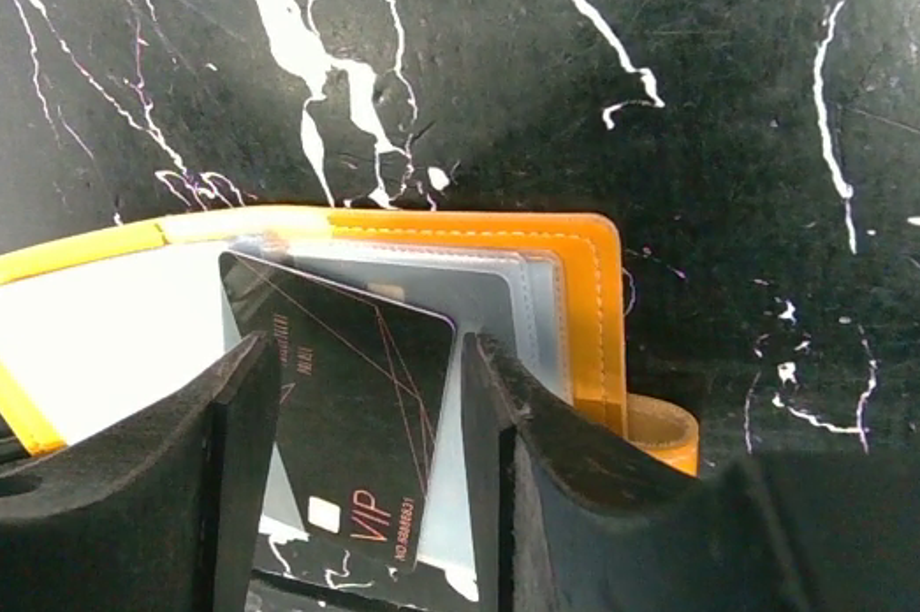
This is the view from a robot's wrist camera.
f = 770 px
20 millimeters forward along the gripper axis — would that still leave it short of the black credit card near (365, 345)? No
